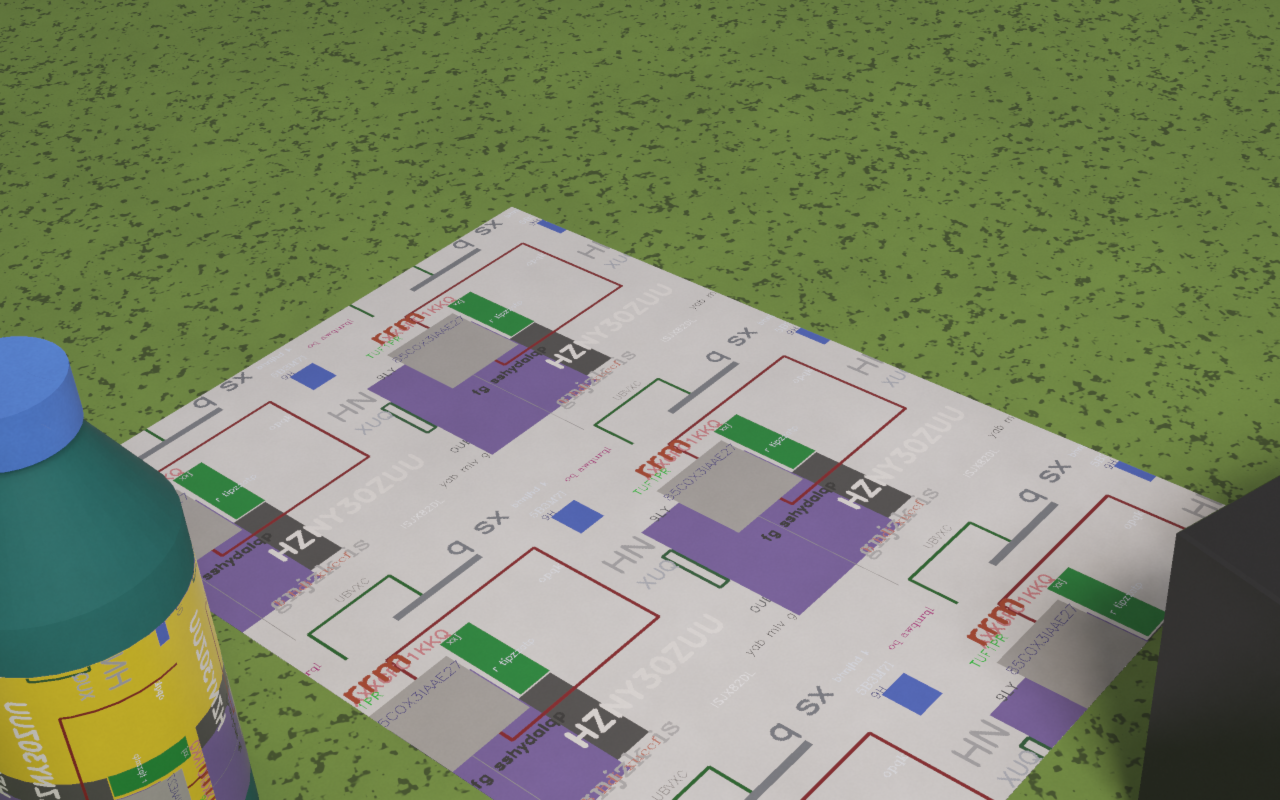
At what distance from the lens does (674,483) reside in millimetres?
568

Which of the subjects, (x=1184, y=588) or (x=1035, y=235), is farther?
(x=1035, y=235)

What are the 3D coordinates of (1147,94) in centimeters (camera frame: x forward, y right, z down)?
(74.5, 19.9, -12.0)

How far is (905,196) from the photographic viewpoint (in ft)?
2.277

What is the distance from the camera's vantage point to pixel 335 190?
0.722 metres

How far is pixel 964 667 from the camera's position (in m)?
0.500

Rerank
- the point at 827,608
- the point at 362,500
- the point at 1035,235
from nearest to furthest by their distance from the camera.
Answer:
1. the point at 827,608
2. the point at 362,500
3. the point at 1035,235

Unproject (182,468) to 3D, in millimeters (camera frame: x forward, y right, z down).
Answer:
(589, -142, 21)

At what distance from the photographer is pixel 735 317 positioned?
0.637m

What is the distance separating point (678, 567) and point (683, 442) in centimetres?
5.8

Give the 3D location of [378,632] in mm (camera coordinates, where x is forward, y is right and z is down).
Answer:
(524, -72, 64)

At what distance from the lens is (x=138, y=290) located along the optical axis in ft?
2.210

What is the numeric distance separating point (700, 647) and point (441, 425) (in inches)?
5.17

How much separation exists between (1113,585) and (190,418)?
0.292m

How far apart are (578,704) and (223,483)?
0.492ft

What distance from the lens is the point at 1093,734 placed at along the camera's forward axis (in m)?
0.479

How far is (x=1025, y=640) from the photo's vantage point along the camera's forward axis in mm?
506

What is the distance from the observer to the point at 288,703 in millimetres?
504

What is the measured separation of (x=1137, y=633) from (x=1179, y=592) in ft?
0.339

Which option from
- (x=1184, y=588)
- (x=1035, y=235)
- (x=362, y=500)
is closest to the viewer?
(x=1184, y=588)

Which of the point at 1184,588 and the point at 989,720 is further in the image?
the point at 989,720

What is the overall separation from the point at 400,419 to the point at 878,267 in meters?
0.176
